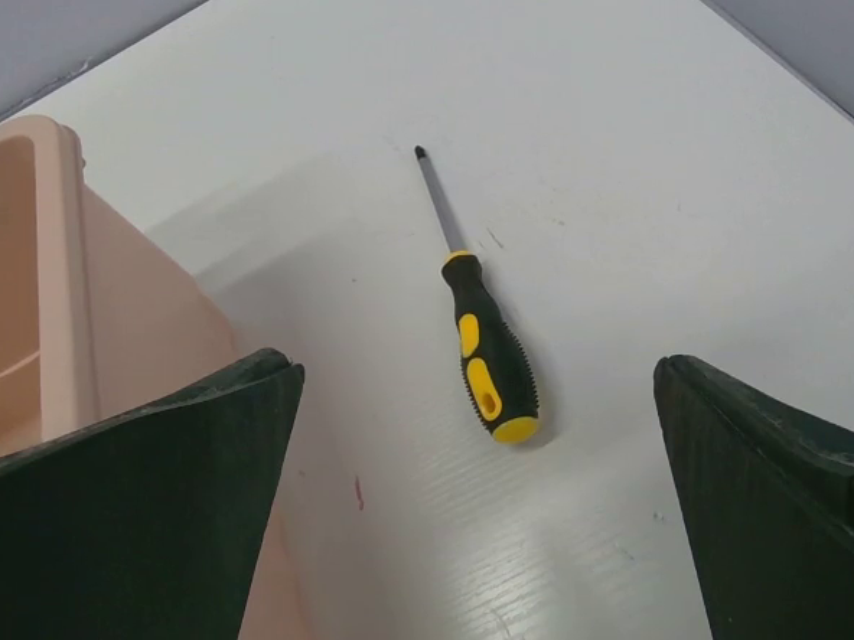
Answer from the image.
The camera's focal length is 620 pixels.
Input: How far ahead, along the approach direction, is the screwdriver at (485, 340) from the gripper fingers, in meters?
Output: 0.08 meters.
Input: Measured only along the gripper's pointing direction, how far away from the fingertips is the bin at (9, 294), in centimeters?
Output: 11 centimeters.
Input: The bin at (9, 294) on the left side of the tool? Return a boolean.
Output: True
